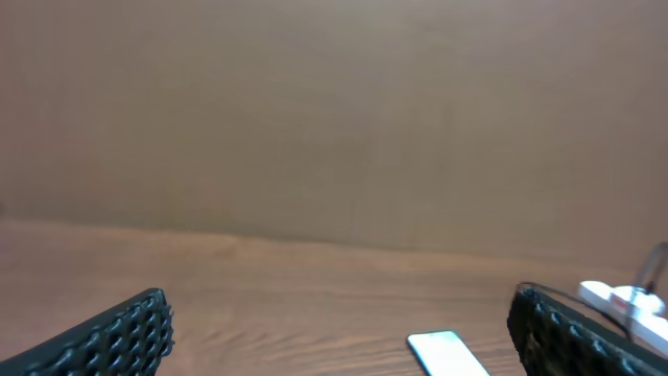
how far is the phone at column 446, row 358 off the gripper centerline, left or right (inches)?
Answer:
My estimate is 5.4 inches to the right.
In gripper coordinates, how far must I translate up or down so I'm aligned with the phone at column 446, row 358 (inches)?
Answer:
You'd move 11.7 inches down.
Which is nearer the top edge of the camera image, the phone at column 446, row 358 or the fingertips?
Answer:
The fingertips are nearer the top of the camera image than the phone at column 446, row 358.
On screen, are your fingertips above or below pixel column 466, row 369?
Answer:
In the picture, the fingertips are above pixel column 466, row 369.
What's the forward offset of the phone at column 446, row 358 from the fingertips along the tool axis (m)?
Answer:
Looks like 0.210 metres.
